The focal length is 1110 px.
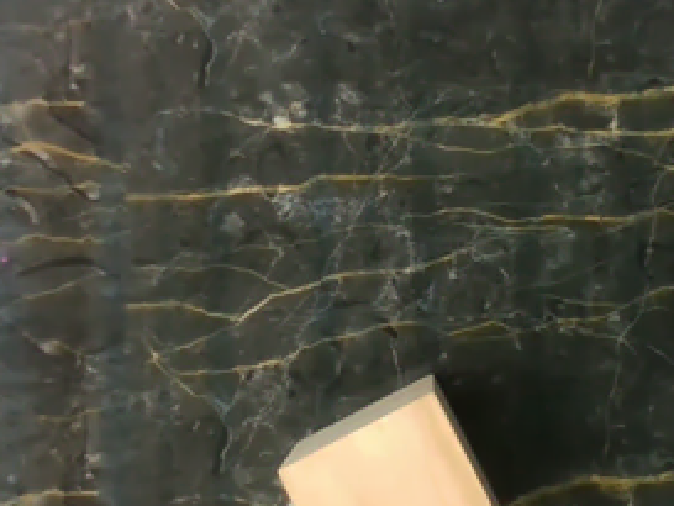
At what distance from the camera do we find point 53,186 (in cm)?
43.9

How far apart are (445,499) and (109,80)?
205 mm

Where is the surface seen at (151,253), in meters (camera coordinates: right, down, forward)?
(-0.071, 0.000, 0.436)

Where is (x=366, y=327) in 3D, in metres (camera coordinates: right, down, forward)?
(0.011, 0.029, 0.430)

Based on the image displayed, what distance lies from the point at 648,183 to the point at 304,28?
0.146 meters

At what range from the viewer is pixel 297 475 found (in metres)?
0.373

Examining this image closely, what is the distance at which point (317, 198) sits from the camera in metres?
0.432

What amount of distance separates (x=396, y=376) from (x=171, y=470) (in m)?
0.093

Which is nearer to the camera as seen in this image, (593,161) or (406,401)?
(406,401)

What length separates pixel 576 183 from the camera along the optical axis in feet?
1.397

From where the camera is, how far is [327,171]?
43.2 cm

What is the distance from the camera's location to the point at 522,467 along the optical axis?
42.6cm

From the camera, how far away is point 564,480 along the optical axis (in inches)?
16.71

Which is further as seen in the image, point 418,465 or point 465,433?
point 465,433

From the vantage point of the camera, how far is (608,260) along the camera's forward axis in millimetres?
425

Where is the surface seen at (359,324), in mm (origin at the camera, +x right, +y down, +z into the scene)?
(9, 28, 430)

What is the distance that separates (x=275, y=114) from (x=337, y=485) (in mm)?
146

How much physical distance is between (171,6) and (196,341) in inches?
5.08

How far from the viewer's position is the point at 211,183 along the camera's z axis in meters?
0.435

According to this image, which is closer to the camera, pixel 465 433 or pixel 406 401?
pixel 406 401

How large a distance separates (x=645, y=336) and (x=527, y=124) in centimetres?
9.4
